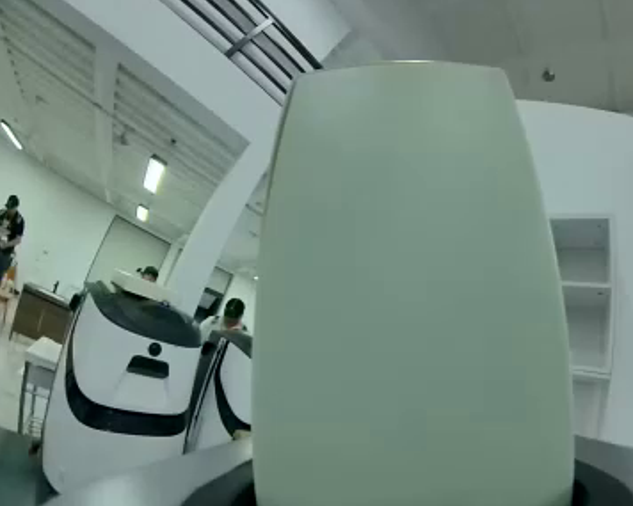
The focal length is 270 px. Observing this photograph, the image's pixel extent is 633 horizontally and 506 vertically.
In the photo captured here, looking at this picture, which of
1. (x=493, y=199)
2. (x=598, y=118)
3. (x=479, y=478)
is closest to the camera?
(x=479, y=478)

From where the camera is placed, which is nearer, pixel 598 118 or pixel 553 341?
pixel 553 341

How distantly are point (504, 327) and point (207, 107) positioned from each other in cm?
226.9

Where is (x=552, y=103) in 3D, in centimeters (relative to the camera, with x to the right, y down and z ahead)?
(153.6, -115.3, 132.3)

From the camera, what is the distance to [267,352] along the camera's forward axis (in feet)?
0.23

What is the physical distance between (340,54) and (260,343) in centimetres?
431.3

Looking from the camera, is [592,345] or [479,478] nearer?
[479,478]

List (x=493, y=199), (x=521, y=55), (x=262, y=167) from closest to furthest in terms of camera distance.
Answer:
1. (x=493, y=199)
2. (x=262, y=167)
3. (x=521, y=55)

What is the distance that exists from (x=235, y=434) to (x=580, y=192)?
2.09 meters

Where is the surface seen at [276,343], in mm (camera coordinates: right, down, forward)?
(-11, 24, 71)

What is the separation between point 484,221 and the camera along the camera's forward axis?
0.07 metres

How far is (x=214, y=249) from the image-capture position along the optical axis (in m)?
1.89

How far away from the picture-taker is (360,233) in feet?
0.25

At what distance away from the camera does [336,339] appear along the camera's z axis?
0.07m

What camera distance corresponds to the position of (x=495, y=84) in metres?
0.08

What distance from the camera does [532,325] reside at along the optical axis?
5.3 centimetres

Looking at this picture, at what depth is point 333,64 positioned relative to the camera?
10.880 feet

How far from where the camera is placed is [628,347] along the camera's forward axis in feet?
1.70

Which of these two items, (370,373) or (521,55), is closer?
(370,373)

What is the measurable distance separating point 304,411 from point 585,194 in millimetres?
1628

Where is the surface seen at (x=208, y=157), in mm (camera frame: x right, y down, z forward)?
(-1146, -1002, 2877)

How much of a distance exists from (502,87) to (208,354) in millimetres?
1658

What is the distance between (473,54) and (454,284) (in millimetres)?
4917
